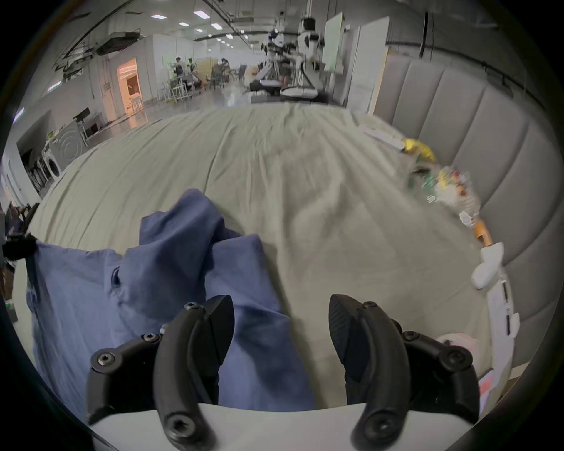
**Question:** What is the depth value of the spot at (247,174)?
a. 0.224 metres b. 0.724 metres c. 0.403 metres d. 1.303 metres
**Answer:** a

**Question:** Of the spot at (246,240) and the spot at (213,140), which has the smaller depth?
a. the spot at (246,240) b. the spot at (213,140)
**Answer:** a

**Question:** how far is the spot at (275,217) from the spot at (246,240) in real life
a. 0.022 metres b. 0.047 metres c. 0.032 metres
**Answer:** b

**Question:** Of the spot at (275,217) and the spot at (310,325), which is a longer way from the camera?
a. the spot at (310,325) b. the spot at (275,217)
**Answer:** b

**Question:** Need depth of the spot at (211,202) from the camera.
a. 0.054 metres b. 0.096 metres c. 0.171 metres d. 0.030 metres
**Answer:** c

